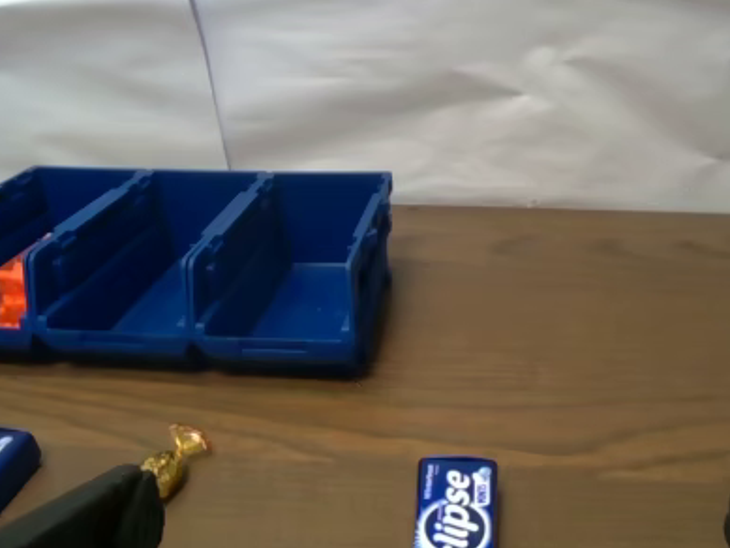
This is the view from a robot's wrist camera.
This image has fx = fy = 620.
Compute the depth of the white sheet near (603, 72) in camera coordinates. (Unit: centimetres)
53.0 centimetres, roughly.
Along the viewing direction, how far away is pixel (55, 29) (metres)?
Its depth is about 0.617 metres.
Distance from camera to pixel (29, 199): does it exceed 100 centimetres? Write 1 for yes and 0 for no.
0
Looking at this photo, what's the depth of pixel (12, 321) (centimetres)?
The depth is 45.0 centimetres.
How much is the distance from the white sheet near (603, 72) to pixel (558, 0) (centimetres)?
It comes to 7.4 centimetres.
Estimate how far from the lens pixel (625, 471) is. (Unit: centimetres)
About 30.4 centimetres from the camera.
